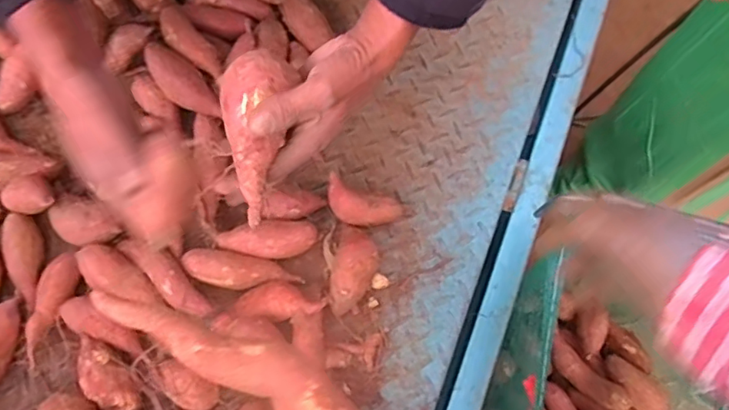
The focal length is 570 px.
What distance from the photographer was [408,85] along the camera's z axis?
774 millimetres

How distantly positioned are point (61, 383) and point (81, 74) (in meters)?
0.355

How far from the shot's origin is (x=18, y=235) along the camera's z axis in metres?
0.648

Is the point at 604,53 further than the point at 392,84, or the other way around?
the point at 604,53

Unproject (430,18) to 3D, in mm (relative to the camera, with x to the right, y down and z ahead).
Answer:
(54, -154, 469)

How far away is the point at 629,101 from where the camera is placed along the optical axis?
1.054m

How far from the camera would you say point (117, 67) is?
2.333ft

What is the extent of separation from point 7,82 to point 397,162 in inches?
19.44

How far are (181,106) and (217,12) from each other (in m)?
0.146

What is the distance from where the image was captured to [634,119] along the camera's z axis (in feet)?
3.398

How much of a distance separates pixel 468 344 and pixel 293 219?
0.845ft

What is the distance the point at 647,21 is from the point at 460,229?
138.9 centimetres

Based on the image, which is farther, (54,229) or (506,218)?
(506,218)

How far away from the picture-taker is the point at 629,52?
1765mm

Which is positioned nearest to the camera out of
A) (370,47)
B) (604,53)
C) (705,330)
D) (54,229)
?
(705,330)

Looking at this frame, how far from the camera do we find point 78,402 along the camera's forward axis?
0.575m

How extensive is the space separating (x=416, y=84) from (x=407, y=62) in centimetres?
3.5

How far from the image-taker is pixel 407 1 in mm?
461

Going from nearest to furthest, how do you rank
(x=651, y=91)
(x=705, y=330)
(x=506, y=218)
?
(x=705, y=330)
(x=506, y=218)
(x=651, y=91)

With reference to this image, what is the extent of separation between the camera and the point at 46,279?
0.633 meters

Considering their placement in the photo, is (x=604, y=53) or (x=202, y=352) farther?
(x=604, y=53)

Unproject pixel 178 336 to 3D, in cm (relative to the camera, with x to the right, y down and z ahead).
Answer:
(-13.9, 9.9, 42.5)

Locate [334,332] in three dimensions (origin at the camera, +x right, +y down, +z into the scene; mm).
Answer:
(-34, 147, 651)
